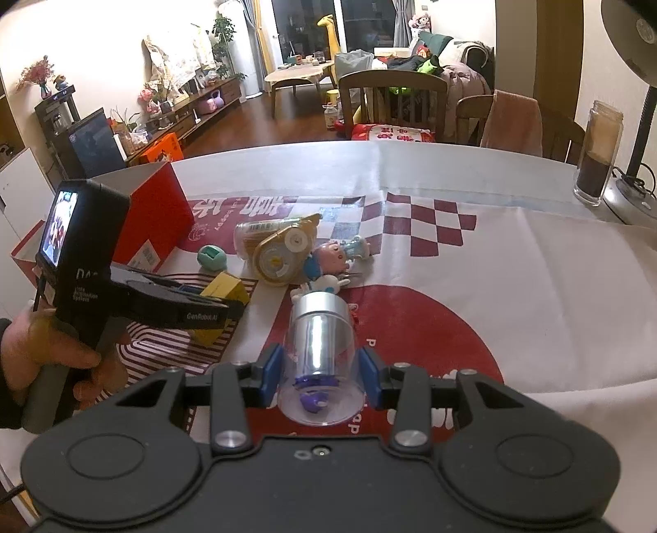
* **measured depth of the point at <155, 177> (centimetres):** 35.1
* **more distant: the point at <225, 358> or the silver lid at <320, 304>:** point at <225, 358>
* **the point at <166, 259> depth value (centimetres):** 39.2
